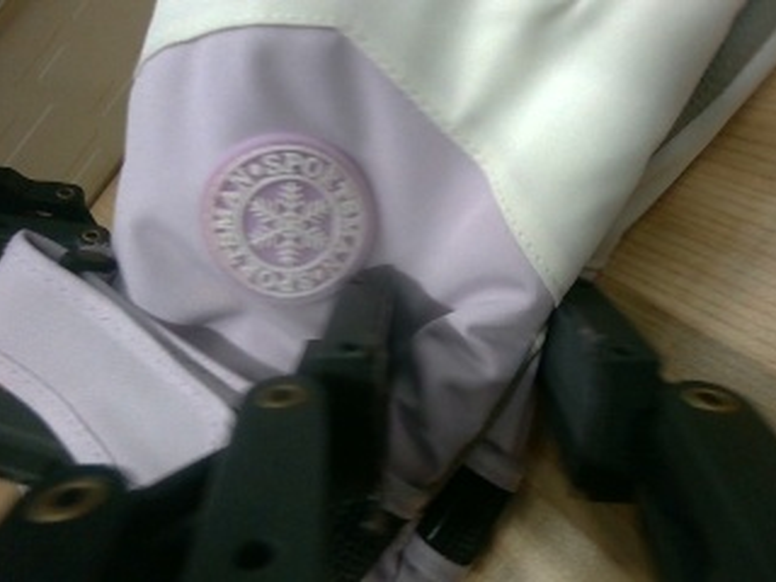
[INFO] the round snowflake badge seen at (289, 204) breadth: 29 mm
